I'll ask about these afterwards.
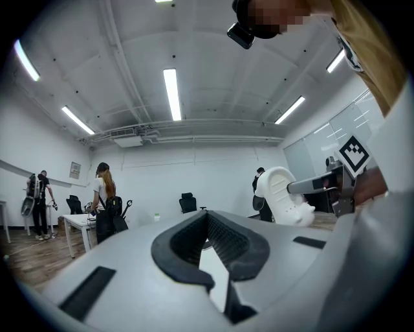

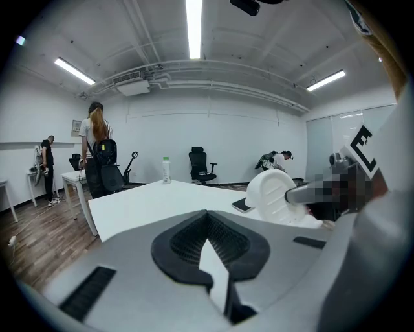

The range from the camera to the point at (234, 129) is 2.8 m.
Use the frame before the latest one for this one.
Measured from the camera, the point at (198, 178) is 3.1 m away.
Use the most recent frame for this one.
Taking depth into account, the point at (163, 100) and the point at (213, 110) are 1.5 m apart.
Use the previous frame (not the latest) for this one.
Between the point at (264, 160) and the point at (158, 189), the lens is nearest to the point at (158, 189).
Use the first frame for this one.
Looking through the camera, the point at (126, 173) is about 2.8 m away.
